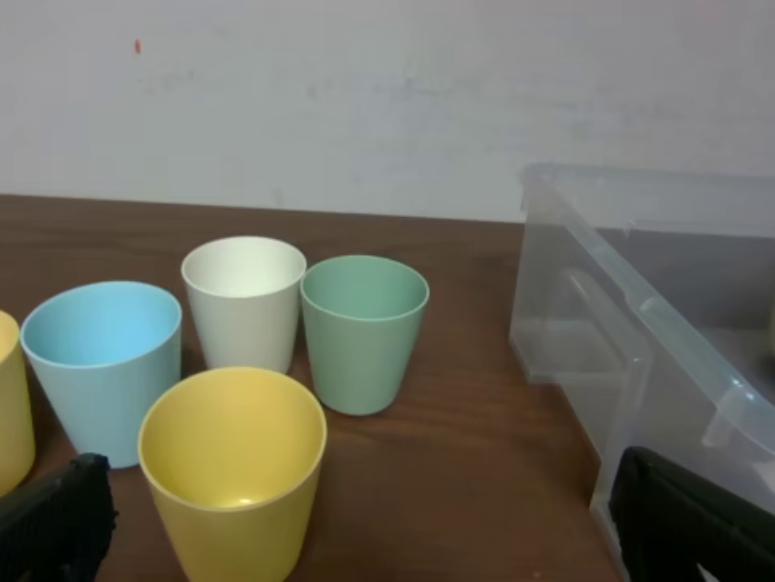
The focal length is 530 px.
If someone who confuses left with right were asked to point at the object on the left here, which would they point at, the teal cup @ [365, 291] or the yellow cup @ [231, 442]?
The teal cup.
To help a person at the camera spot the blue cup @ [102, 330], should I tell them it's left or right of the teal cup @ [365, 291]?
Left.
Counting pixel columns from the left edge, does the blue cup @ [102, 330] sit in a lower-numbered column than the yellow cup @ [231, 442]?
Yes.
